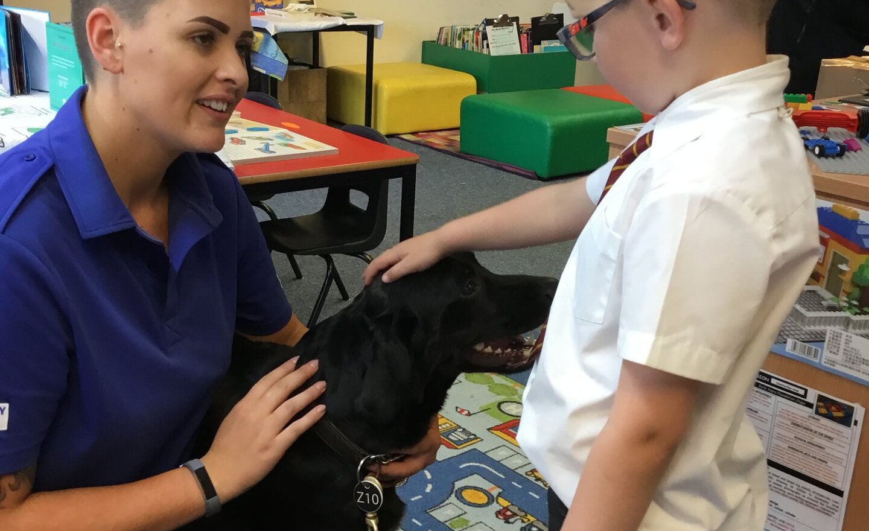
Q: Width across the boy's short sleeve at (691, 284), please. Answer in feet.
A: 0.5 ft
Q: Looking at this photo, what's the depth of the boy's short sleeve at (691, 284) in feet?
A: 4.0 ft
